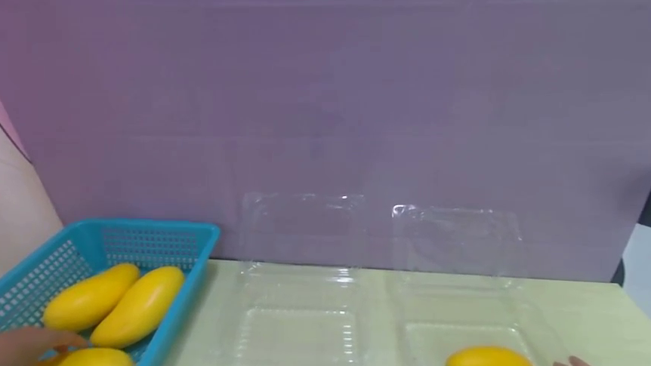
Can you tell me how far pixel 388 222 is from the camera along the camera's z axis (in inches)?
23.69

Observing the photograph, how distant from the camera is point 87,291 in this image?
512mm

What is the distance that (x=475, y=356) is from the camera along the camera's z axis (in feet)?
1.47

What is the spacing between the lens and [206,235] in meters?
0.61

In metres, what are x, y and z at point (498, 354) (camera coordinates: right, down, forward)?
(0.218, 0.239, 0.450)

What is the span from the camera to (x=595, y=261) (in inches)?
24.28

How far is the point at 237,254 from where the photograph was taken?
64.6 centimetres

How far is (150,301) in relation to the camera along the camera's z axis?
0.51 metres

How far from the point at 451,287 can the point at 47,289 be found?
0.62 metres

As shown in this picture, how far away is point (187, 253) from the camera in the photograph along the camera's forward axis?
0.62m

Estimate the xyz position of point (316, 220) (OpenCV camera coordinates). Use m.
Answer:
(-0.015, 0.072, 0.616)

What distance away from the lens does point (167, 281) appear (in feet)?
1.79

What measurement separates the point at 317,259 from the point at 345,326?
12.5cm

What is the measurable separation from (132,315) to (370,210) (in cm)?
39.5

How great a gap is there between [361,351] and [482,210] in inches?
12.41

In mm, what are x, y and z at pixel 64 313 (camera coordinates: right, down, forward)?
(-357, 197, 481)
